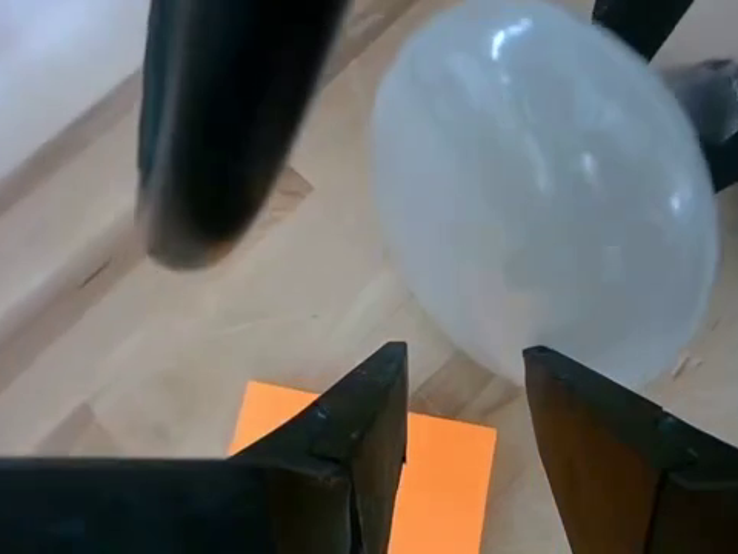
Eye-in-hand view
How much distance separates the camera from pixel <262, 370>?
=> Roughly 15.3 centimeters from the viewpoint.
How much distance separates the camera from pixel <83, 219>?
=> Roughly 17.4 centimeters from the viewpoint.
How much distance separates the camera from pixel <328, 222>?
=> Roughly 16.4 centimeters from the viewpoint.
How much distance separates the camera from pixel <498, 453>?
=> Roughly 13.9 centimeters from the viewpoint.
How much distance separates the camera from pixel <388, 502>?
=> Roughly 8.4 centimeters from the viewpoint.
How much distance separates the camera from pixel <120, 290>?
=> Roughly 16.5 centimeters from the viewpoint.
